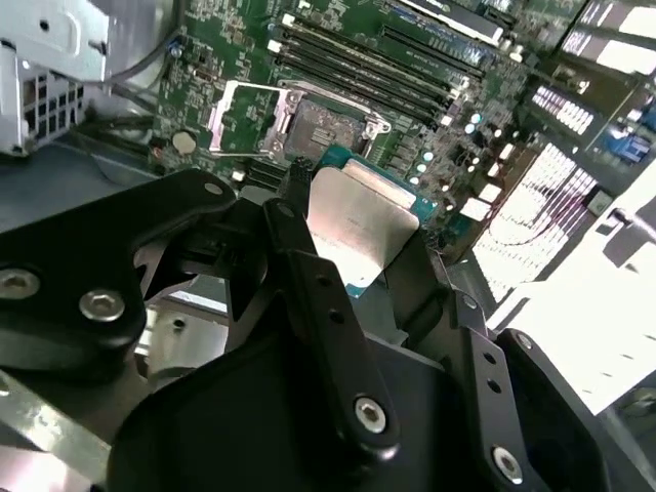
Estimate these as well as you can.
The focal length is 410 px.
The distance from the camera to pixel column 502, row 150 comes out to fourteen inches.
The depth of pixel column 555, row 450 is three inches.
Of pixel column 231, row 397 and pixel column 265, row 180, the one nearer the lens is pixel column 231, row 397.
Taking depth into account, pixel column 490, row 296 and pixel column 285, row 382 are eleven inches apart.
The direct distance between pixel column 555, row 450 and pixel column 265, row 180 works out to thirteen inches.
A string stretched from pixel column 502, row 150 to pixel column 501, row 336 would measure eleven inches.
From the viewpoint of this photo, pixel column 285, row 382 is three inches away.
The camera depth at pixel column 501, row 336 is four inches.
